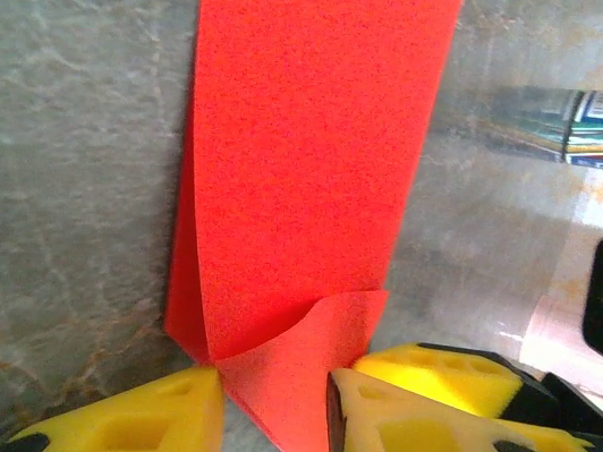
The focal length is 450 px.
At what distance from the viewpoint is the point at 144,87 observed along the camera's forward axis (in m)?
0.07

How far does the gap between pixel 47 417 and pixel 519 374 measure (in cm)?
16.3

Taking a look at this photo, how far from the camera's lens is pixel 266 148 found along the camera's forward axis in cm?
9.8

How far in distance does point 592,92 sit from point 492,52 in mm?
270

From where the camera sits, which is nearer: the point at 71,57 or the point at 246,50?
the point at 71,57

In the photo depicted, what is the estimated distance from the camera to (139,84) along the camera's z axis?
0.07 meters

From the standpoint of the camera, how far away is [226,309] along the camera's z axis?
100 mm

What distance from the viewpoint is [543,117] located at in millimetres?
314

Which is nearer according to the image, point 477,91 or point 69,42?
point 69,42

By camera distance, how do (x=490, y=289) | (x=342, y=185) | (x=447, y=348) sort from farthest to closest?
(x=490, y=289), (x=447, y=348), (x=342, y=185)

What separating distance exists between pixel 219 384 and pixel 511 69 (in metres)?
0.22

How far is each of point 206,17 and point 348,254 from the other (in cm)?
8.1

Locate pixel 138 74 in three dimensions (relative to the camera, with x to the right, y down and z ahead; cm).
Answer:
(-2.6, -2.5, 7.1)

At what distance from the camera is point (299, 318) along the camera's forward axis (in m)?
0.12

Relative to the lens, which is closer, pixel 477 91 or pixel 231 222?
pixel 231 222

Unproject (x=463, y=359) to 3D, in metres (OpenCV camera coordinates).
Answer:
(0.062, 0.052, 0.176)

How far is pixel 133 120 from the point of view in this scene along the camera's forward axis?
0.07 metres

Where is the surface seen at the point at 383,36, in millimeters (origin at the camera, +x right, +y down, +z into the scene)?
(22, -51, 122)

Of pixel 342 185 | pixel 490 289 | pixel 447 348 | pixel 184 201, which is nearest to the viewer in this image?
pixel 184 201

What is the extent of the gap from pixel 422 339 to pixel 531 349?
1.307 feet

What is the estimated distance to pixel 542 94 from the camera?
0.29 metres

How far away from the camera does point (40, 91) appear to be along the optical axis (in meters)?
0.06
